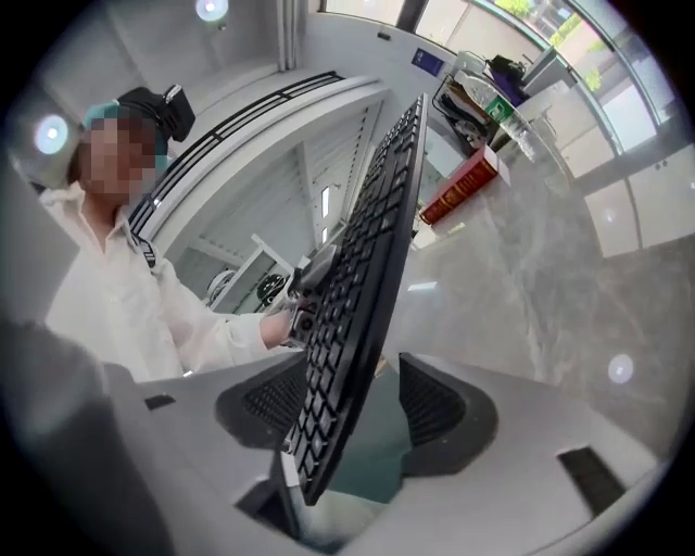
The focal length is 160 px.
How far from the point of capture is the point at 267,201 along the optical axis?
8.371 feet

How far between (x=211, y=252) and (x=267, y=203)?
127.5 centimetres

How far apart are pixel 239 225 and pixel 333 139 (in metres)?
2.37

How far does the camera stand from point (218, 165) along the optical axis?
1.33 meters

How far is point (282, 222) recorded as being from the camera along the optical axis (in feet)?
11.55

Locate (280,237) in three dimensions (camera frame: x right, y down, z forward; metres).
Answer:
(-1.724, -0.934, 3.923)

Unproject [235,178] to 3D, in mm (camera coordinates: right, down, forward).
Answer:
(-1212, -1018, 1399)

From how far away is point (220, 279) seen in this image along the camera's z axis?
1.33 m

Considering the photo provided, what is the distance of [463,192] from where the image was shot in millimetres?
353

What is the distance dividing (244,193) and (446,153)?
3106 millimetres

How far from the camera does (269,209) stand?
2777mm

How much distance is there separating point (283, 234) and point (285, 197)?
1.24 meters

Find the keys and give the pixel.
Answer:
(363,282)

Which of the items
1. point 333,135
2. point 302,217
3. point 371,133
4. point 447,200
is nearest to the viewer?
point 447,200

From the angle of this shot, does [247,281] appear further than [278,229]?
No

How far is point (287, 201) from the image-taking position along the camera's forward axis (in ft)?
10.01

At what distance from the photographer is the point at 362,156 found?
12.321 ft

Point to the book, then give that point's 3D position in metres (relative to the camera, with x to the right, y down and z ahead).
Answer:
[463,185], at (0.290, -0.227, 0.339)

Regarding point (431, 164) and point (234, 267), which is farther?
point (234, 267)
